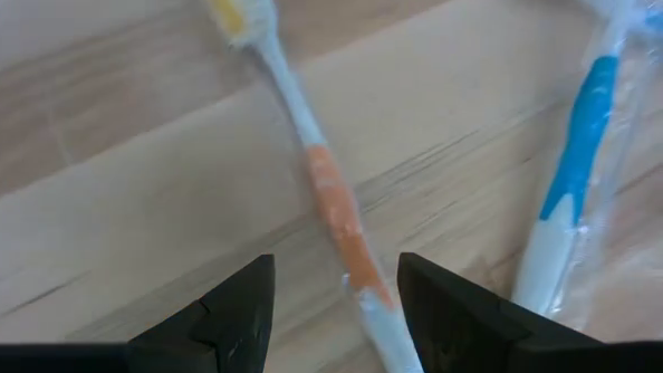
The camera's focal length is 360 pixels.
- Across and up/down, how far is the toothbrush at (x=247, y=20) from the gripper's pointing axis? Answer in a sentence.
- To line the gripper up with the toothbrush at (x=247, y=20) in its own frame, it should move 2.8 cm to the left and 7.0 cm up.
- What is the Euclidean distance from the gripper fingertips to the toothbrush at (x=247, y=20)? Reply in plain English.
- Straight-line range from the fingertips to the toothbrush at (x=247, y=20): 7.9 cm.
